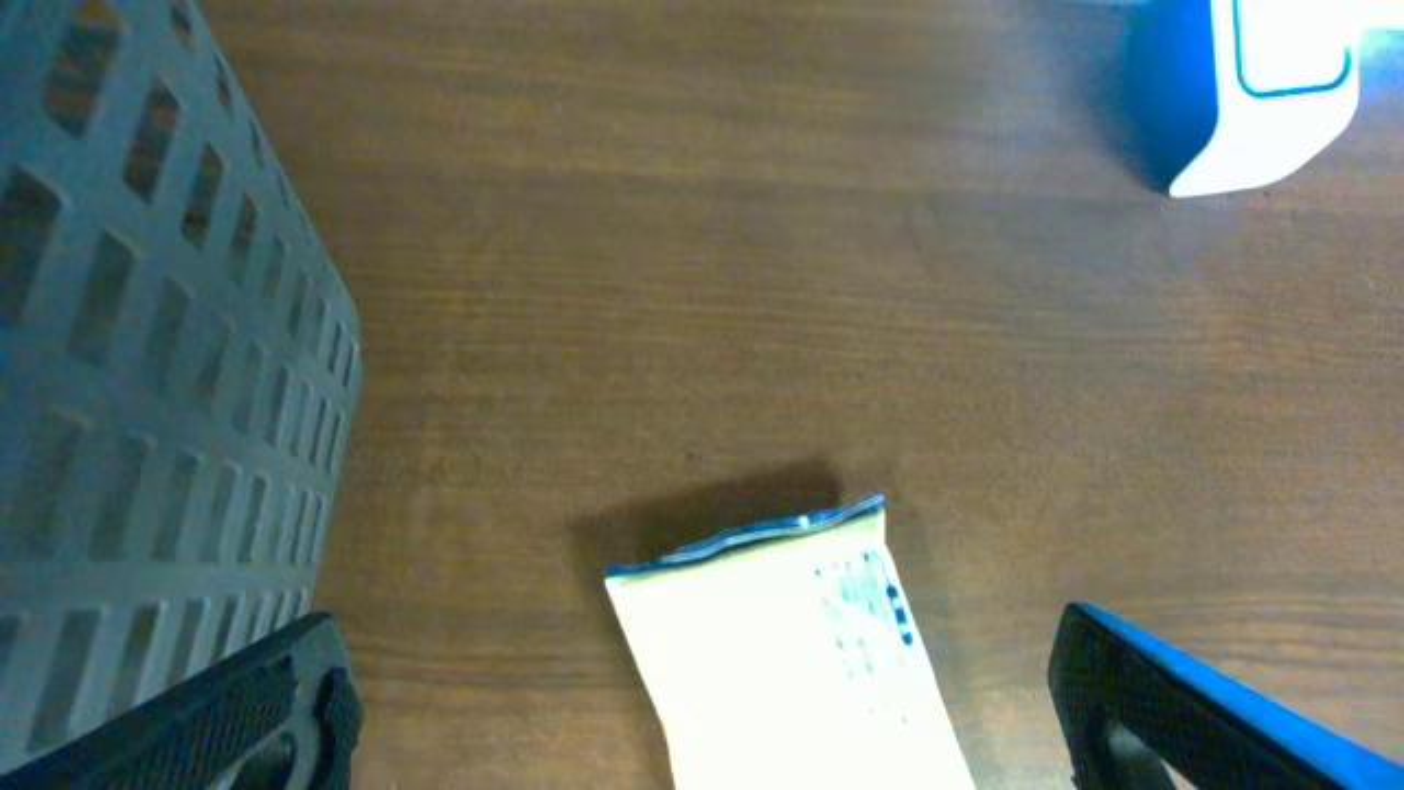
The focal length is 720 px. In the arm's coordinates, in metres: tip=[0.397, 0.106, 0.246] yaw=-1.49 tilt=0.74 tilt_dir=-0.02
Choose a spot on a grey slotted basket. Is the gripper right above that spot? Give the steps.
Grey slotted basket: pixel (183, 330)
Going straight down, the gripper lands at: (651, 617)
Gap right in the image ≈ -0.131 m
Gap up in the image ≈ 0.074 m
Image right, in the arm's axes = (cos(yaw), sin(yaw)) = (cos(-1.49), sin(-1.49)) = (0.081, -0.997)
Image up, in the arm's axes = (-sin(yaw), cos(yaw)) = (0.997, 0.081)
Move = gap right · image right + gap up · image up = -0.131 · (0.081, -0.997) + 0.074 · (0.997, 0.081) = (0.063, 0.137) m
Goal = tip + move = (0.397, 0.106) + (0.063, 0.137) = (0.460, 0.243) m
Distance to move = √(0.063² + 0.137²) = 0.151 m
Lined up (within 0.02 m)? 0.151 ≥ 0.02, so no
